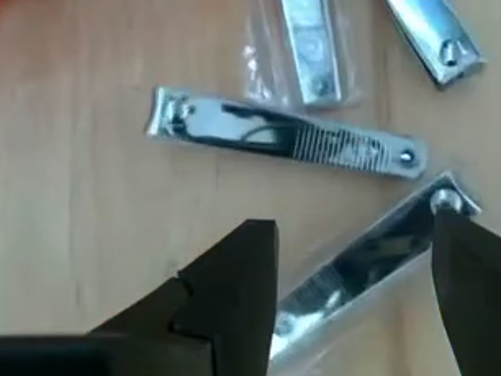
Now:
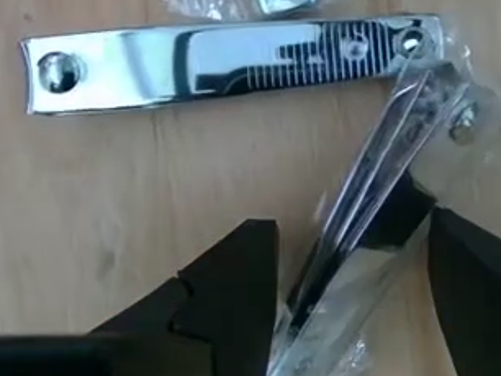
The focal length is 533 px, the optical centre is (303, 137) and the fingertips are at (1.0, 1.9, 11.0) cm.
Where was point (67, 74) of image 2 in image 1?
[177, 113]
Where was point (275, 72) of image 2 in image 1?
[313, 151]
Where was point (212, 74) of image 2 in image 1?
[268, 143]
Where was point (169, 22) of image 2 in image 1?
[237, 103]
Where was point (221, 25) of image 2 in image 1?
[277, 109]
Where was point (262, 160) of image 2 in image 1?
[295, 210]
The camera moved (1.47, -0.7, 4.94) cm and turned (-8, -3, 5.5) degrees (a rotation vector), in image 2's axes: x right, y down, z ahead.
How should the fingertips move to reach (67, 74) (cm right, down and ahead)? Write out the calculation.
In image 1: (177, 113)
Lens distortion: small
Corrected for the turn = (177, 113) rotated by (8, 3, -5.5) degrees = (199, 49)
Parallax in x = 199 − 67 = 132 px
Pixels from centre = 199 − 303 = -104 px
Depth = (focal length × move right − pixels from centre × move ahead) / parallax = (533 × 1.47 − (-104) × 4.94) / 132 = (783.51 − (-513.76)) / 132 = 1297.27 / 132 = 9.8 cm
Right of the camera = (x − centre x) × depth / focal length = (67 − 303) × 9.8 / 533 = -4.3 cm
Down from the camera = (y − centre y) × depth / focal length = (74 − 137) × 9.8 / 533 = -1.2 cm
Offset = (right, down, depth) − fingertips = (-4.3, -1.2, 9.8) − (1.0, 1.9, 11.0) = (-5.3, -3.1, -1.2) cm
Between the fingers? no
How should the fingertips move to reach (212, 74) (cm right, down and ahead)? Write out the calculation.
In image 1: (268, 143)
Lens distortion: small
Corrected for the turn = (268, 143) rotated by (8, 3, -5.5) degrees = (293, 70)
Parallax in x = 293 − 212 = 81 px
Pixels from centre = 293 − 303 = -10 px
Depth = (focal length × move right − pixels from centre × move ahead) / parallax = (533 × 1.47 − (-10) × 4.94) / 81 = (783.51 − (-49.4)) / 81 = 832.91 / 81 = 10.3 cm
Right of the camera = (x − centre x) × depth / focal length = (212 − 303) × 10.3 / 533 = -1.8 cm
Down from the camera = (y − centre y) × depth / focal length = (74 − 137) × 10.3 / 533 = -1.2 cm
Offset = (right, down, depth) − fingertips = (-1.8, -1.2, 10.3) − (1.0, 1.9, 11.0) = (-2.8, -3.1, -0.7) cm
Between the fingers? no
